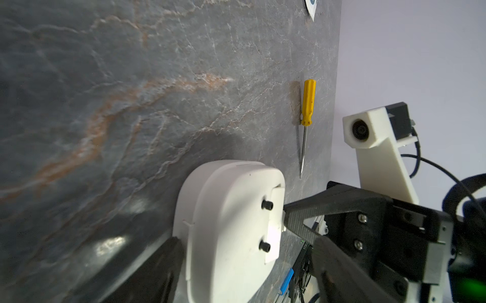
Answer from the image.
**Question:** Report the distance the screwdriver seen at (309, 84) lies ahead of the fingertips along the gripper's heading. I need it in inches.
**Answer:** 8.5

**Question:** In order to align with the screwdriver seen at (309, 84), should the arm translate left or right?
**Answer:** right

